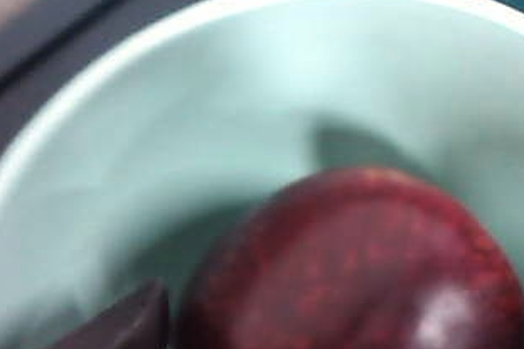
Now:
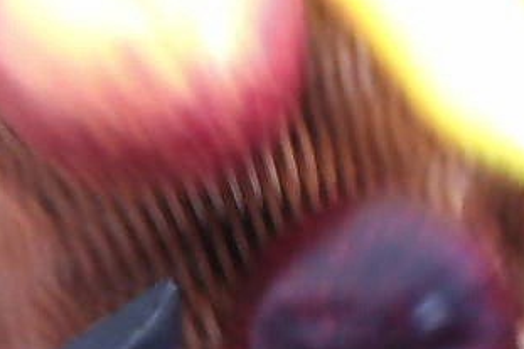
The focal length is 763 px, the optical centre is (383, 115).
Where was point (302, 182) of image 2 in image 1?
out of view
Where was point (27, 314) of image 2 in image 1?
out of view
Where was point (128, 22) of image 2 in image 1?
out of view
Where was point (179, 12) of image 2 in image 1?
out of view
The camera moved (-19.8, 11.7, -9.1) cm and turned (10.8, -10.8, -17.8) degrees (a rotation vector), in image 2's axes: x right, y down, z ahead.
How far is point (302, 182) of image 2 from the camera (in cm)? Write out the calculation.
Match in image 1: out of view, so can't triangulate
Depth ≈ 21.1 cm
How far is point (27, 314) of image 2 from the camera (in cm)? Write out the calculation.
Match in image 1: out of view, so can't triangulate
Depth ≈ 18.0 cm
